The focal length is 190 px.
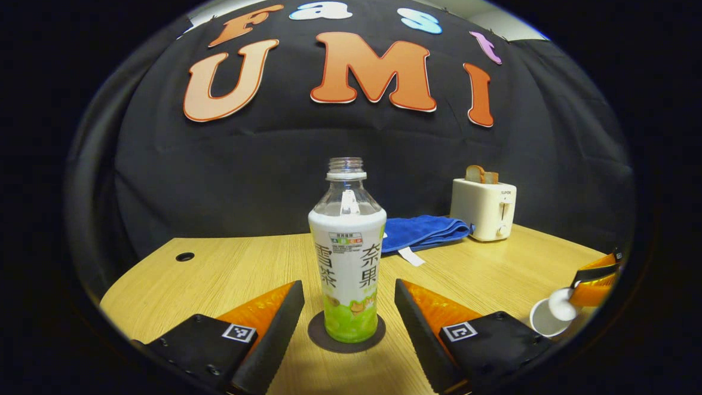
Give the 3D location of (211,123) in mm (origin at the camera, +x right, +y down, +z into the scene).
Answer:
(-385, -236, 387)

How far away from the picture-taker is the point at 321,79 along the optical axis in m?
0.411

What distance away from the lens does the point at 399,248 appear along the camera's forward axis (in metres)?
0.390

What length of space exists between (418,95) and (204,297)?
0.752 metres

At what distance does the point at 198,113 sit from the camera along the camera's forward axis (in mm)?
366

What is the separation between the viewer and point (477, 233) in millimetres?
409

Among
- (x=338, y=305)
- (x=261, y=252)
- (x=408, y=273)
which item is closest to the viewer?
(x=338, y=305)

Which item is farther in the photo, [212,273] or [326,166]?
[326,166]

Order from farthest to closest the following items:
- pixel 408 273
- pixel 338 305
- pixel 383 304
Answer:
pixel 408 273 → pixel 383 304 → pixel 338 305

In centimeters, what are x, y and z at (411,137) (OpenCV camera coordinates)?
(17.6, -19.8, 51.3)

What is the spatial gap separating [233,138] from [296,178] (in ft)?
0.714

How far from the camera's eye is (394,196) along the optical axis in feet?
1.804

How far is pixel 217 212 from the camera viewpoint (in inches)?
17.89

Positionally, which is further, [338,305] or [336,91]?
[336,91]

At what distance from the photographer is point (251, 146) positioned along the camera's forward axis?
43.0 centimetres

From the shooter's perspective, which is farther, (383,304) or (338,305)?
(383,304)

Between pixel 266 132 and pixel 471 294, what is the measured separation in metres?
0.587

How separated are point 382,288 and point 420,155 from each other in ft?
1.428

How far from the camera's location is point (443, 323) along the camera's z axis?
7.5 centimetres

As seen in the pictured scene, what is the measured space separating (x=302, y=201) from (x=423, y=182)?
36.6 centimetres

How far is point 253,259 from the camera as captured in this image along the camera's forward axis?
0.373m

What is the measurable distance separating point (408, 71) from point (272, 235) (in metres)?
0.694

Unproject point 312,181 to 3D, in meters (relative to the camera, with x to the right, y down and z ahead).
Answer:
(-0.099, -0.048, 0.485)
